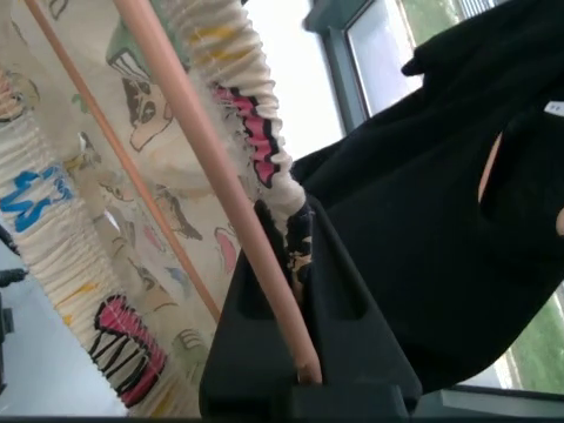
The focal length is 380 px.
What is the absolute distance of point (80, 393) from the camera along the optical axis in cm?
92.2

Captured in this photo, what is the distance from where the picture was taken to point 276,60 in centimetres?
160.4

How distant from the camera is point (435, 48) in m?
0.516

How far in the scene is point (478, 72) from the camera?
0.442m

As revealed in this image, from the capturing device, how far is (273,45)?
161.6cm

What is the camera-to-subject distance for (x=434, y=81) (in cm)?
50.3
